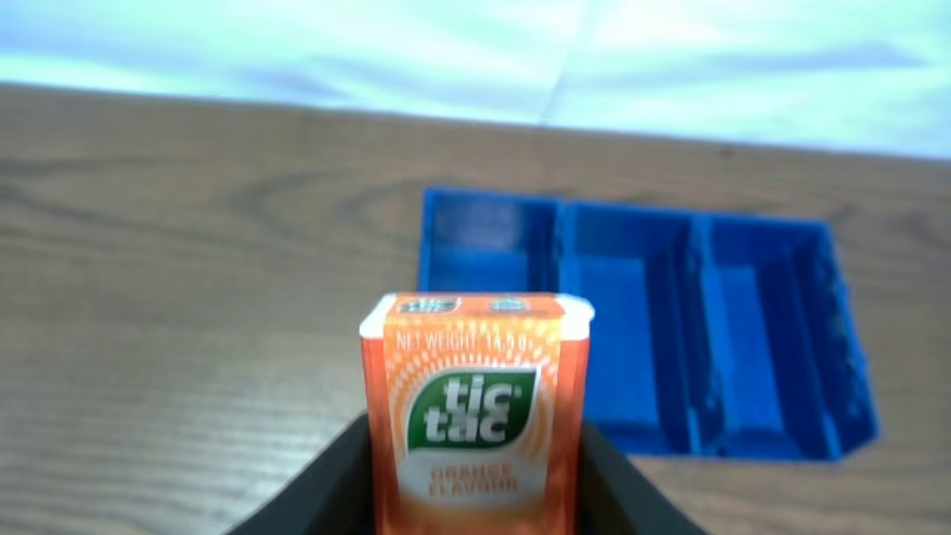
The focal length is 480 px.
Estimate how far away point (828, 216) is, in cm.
46.2
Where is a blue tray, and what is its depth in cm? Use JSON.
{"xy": [728, 378], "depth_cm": 30.2}
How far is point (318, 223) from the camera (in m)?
0.40
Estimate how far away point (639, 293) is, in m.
0.41
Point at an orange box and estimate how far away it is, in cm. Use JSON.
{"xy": [473, 355], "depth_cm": 7.7}
